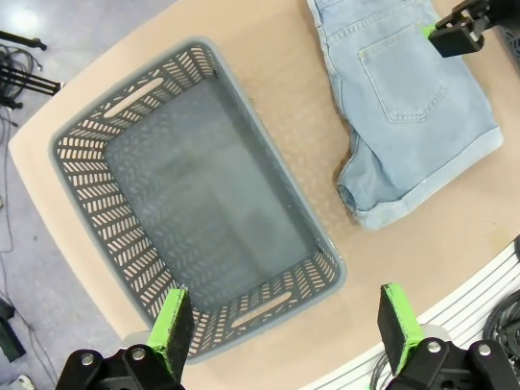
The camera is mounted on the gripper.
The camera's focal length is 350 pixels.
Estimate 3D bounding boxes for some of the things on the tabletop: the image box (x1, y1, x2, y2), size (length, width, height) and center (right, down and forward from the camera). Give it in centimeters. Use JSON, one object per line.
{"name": "gray plastic basket", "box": [53, 38, 345, 360], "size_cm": [32.1, 22.5, 11.6], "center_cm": [-7.4, 1.1, 41.4]}

